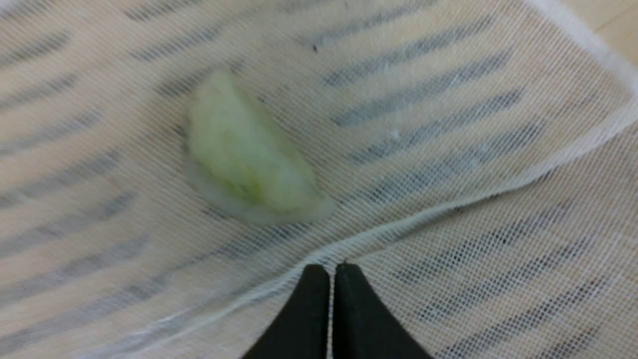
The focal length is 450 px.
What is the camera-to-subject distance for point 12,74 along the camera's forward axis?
0.130 meters

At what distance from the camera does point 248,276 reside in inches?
5.28

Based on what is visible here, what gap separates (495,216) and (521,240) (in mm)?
10

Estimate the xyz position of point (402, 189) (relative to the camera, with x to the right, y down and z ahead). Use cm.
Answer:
(2.6, 0.1, 14.3)

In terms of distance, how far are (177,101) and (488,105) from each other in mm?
100

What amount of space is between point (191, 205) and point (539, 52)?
12.1 cm

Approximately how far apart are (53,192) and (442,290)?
117mm

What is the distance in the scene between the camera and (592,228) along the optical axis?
141 mm

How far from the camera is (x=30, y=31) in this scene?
0.132 m

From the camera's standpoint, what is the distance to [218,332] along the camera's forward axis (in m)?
0.131

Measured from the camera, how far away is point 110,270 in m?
0.129

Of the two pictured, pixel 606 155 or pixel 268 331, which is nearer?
pixel 268 331

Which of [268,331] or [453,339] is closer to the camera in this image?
[268,331]

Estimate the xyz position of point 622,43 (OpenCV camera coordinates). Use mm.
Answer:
(96, -46, 144)

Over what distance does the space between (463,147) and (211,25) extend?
0.090m

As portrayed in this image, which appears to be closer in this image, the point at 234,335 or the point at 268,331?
the point at 268,331

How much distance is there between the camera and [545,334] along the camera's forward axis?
5.26 inches

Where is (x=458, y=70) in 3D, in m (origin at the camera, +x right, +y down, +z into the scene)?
(0.045, -0.038, 0.150)

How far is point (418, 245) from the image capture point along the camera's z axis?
14.0 cm

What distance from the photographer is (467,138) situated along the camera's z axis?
0.480 feet

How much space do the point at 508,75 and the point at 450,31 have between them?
0.079 feet
